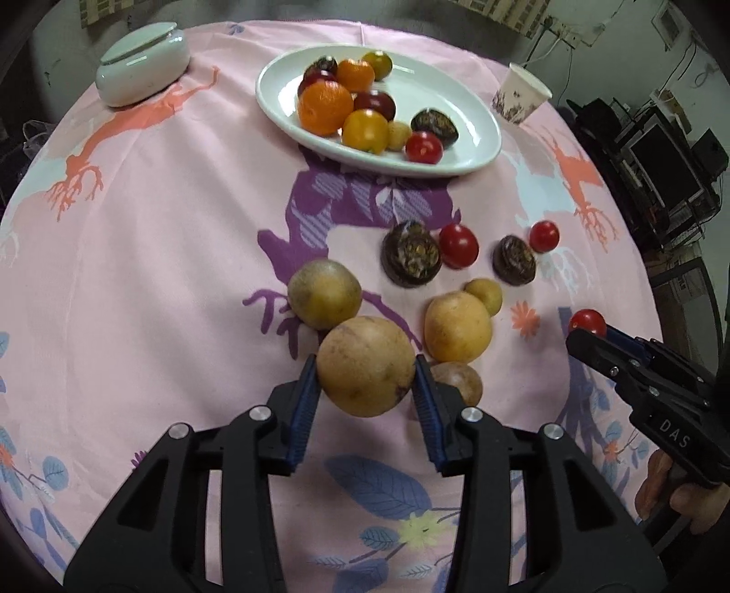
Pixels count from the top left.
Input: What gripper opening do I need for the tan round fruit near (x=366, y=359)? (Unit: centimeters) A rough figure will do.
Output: 4 cm
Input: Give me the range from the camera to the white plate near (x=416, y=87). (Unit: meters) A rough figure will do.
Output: 0.29 m
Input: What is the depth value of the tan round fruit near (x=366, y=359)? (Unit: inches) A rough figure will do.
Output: 4 in
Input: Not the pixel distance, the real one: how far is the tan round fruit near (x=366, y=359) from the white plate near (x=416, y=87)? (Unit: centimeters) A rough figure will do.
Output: 35 cm
